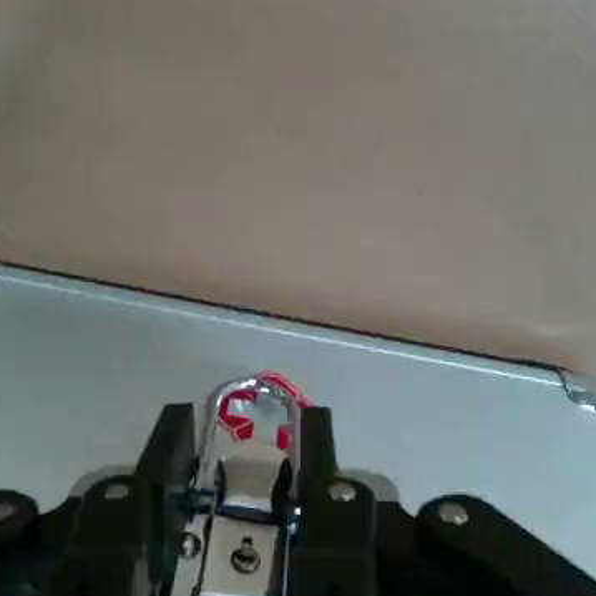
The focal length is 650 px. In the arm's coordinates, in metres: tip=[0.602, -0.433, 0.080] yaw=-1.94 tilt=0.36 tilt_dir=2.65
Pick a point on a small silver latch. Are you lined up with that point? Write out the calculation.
Small silver latch: pixel (241, 555)
Going straight down, the gripper lands at: (274, 266)
Offset right in the picture ≈ 0.001 m
Offset up in the picture ≈ -0.010 m
Picture right, in the arm's axes = (cos(yaw), sin(yaw)) = (cos(-1.94), sin(-1.94)) = (-0.361, -0.933)
Picture up, in the arm's axes = (-sin(yaw), cos(yaw)) = (0.933, -0.361)
Move = offset right × picture right + offset up × picture up = 0.001 × (-0.361, -0.933) + (-0.010) × (0.933, -0.361) = (-0.010, 0.003) m
Goal = tip + move = (0.602, -0.433) + (-0.010, 0.003) = (0.592, -0.430) m
Distance to move = √((-0.010)² + 0.003²) = 0.010 m
Lined up (within 0.02 m)? 0.010 < 0.02, so yes
